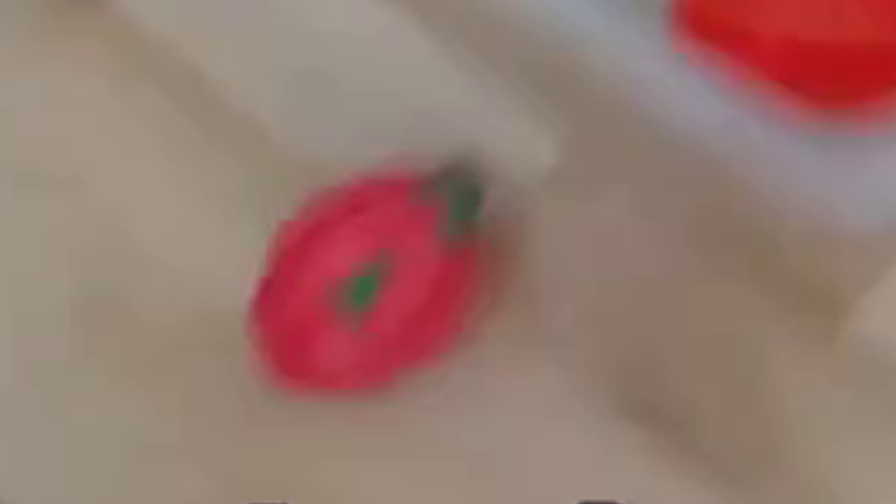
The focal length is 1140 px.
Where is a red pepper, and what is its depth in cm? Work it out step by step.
Pixel: (369, 288)
Edge pixels: (264, 280), (477, 280)
Span in the image = 477 − 264 = 213 px
Real span ≈ 5.0 cm
Depth = focal length × real span ÷ span in the image = 1140 × 5.0 ÷ 213 = 26.8 cm
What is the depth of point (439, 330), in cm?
26.9
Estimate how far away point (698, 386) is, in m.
0.278
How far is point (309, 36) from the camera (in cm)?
30.1
